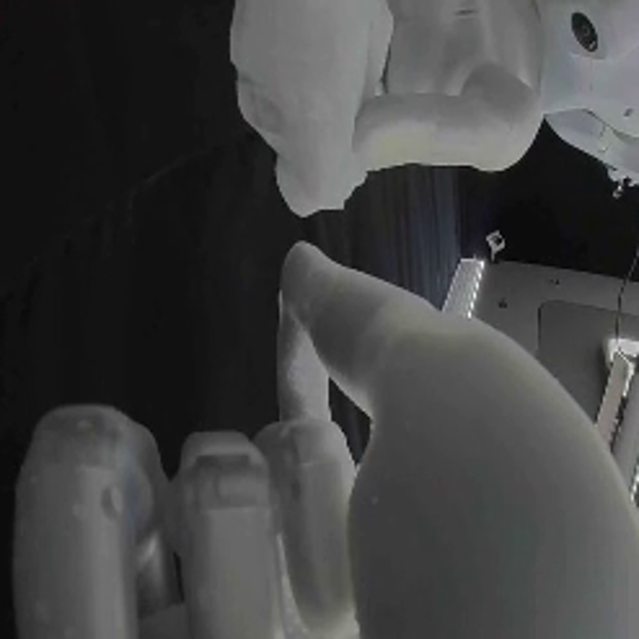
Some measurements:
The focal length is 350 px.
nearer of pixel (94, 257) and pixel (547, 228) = Pixel (94, 257)
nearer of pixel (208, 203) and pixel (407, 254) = Pixel (208, 203)
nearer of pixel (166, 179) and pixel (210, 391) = Pixel (166, 179)
